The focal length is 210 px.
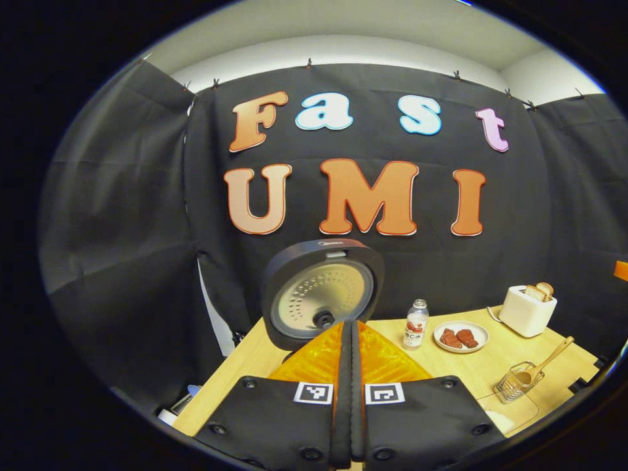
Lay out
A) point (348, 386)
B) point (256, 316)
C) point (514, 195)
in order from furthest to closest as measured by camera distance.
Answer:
point (256, 316) → point (514, 195) → point (348, 386)

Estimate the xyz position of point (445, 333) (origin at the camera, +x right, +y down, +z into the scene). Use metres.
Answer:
(0.426, 0.379, 0.529)

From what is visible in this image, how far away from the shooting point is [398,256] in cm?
73.7

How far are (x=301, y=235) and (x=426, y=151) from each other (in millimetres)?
615

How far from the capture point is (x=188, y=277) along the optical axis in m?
0.843

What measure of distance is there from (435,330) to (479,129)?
0.965 meters

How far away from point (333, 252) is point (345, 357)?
21.2 centimetres

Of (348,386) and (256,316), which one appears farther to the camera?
(256,316)

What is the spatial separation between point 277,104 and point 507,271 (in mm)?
1361

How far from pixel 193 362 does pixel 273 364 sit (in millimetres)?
620

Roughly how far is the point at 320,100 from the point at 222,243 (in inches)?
33.46

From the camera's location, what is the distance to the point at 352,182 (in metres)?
0.718

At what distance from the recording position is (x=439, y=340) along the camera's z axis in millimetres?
504

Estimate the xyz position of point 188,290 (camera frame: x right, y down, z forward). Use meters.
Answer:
(-0.606, 0.284, 0.830)

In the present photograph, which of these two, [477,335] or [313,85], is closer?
[477,335]

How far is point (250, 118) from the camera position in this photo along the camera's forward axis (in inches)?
30.28

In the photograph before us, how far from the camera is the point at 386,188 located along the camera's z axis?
2.296 feet

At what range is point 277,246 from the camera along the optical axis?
848 mm

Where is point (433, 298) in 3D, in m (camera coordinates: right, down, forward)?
(0.491, 0.304, 0.735)

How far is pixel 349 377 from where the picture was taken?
0.074 metres

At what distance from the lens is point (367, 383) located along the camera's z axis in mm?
67

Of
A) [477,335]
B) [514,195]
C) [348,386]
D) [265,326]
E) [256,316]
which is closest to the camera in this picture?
[348,386]

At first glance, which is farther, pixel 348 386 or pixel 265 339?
pixel 265 339
